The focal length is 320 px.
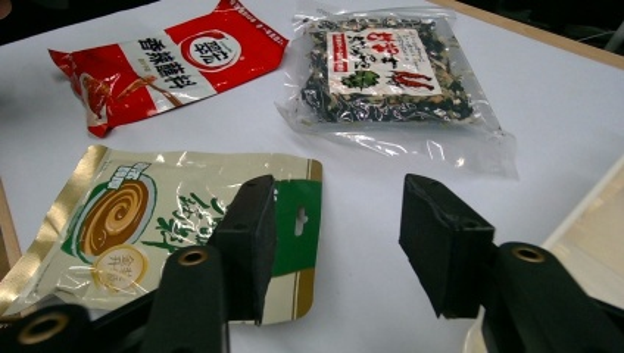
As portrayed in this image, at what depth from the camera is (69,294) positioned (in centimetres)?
17.9

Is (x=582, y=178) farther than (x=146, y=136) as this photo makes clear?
No

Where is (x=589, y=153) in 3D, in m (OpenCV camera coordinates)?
(0.219, -0.018, 0.250)

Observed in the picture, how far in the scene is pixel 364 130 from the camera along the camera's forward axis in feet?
0.862

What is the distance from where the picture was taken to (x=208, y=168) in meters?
0.249

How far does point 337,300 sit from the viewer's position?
184mm

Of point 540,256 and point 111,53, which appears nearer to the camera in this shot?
point 540,256

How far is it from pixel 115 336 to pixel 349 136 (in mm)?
229

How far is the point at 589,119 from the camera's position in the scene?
27.5 cm

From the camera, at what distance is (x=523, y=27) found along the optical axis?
0.405 meters

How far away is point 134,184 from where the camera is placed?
22.7cm

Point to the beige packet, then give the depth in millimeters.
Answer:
[147,214], 210 millimeters

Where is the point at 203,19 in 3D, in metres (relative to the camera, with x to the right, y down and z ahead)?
(-0.135, -0.197, 0.399)

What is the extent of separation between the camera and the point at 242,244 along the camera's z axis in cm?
7.3

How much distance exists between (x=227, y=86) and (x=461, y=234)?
29.6 cm

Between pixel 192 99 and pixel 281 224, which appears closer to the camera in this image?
pixel 281 224

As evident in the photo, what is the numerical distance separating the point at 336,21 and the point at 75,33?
0.329 m

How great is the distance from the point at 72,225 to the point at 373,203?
0.654ft
